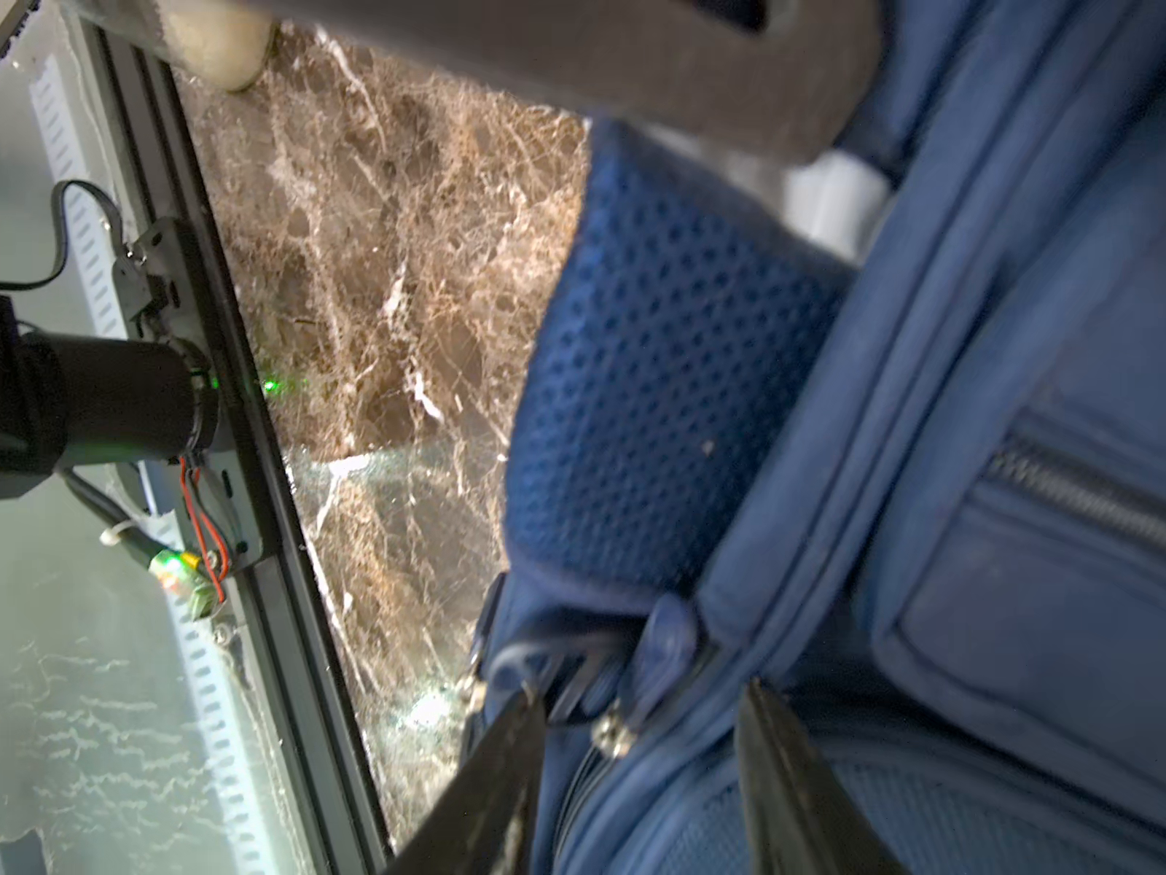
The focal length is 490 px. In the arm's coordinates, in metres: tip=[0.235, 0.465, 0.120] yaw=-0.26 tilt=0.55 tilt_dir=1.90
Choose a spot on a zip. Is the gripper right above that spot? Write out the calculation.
Zip: pixel (1060, 481)
Going straight down, the gripper lands at: (648, 707)
Offset right in the picture ≈ 0.068 m
Offset up in the picture ≈ 0.044 m
Picture right, in the arm's axes = (cos(yaw), sin(yaw)) = (cos(-0.26), sin(-0.26)) = (0.966, -0.257)
Picture up, in the arm's axes = (-sin(yaw), cos(yaw)) = (0.257, 0.966)
Move = offset right × picture right + offset up × picture up = 0.068 × (0.966, -0.257) + 0.044 × (0.257, 0.966) = (0.077, 0.025) m
New position = tip + move = (0.235, 0.465) + (0.077, 0.025) = (0.312, 0.490) m
Distance to move = √(0.077² + 0.025²) = 0.081 m
Lined up (within 0.02 m)? 0.081 ≥ 0.02, so no
